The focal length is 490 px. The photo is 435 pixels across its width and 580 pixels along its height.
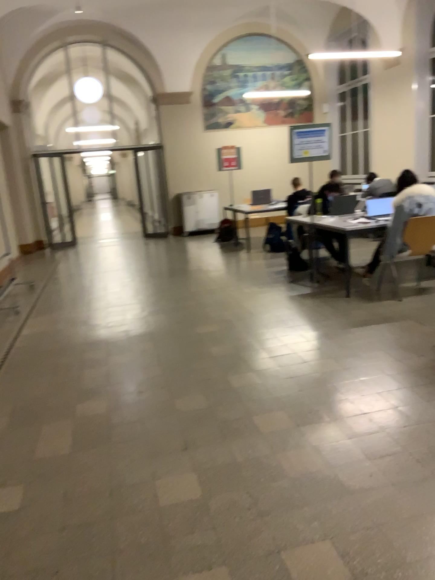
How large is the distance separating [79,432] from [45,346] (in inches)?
67.8

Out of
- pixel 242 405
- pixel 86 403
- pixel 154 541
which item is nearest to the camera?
pixel 154 541

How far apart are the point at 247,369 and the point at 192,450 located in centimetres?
107

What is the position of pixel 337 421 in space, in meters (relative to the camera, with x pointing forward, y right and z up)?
(2.64, 0.66, -0.75)

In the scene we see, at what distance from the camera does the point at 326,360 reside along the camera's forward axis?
11.5 feet

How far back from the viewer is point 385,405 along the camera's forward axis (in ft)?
9.07

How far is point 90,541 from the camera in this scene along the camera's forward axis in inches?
75.6

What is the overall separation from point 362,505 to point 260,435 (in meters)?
0.70

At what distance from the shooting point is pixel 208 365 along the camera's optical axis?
3609 millimetres

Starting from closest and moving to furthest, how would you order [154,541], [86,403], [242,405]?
[154,541] < [242,405] < [86,403]

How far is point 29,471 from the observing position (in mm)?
2438

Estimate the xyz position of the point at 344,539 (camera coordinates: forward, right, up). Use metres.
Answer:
(1.82, 0.48, -0.96)

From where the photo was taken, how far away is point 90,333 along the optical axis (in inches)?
179

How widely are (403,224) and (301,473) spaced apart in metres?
3.32

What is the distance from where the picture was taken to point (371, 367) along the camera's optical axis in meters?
3.30

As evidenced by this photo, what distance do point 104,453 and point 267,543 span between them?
1057mm

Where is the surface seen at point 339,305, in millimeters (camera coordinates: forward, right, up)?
(4746, 1206, -217)

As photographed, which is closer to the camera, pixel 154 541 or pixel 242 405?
pixel 154 541

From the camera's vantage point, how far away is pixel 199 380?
3.35 meters

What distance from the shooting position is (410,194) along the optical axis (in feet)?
15.8

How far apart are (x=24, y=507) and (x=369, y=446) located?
163cm
